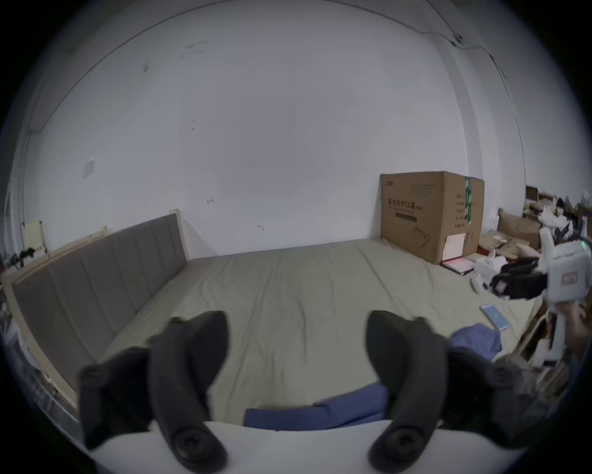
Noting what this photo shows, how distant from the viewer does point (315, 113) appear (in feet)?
3.330

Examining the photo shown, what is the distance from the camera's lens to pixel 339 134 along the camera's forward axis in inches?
42.45

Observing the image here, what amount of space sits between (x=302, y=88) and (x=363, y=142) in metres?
0.596

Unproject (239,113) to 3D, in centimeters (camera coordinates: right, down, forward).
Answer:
(-38.3, -83.9, 95.4)

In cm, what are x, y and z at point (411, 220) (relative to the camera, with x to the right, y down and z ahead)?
(71.8, -11.0, 94.2)

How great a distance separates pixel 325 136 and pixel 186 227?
3.861ft

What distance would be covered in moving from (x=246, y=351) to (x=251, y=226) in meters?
0.885

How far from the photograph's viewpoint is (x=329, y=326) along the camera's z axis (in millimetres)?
482

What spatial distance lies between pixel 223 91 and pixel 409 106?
150.2cm

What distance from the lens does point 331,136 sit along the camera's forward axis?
1.078 meters

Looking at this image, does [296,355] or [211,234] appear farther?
[211,234]

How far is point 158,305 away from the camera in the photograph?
58.3 centimetres

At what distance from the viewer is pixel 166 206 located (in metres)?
1.043

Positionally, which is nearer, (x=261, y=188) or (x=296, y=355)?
(x=296, y=355)

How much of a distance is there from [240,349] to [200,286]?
1.572 ft

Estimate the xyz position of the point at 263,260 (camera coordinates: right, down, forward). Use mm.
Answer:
(-199, 136, 1031)

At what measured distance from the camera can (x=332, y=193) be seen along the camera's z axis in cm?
119.7

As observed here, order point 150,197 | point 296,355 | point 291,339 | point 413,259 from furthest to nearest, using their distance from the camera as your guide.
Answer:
point 150,197
point 413,259
point 291,339
point 296,355

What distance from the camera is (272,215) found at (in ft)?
3.870

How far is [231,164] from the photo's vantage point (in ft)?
3.443

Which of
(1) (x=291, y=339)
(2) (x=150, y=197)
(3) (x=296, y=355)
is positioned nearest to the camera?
(3) (x=296, y=355)

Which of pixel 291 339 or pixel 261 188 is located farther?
pixel 261 188

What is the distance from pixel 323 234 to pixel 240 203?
2.042 feet
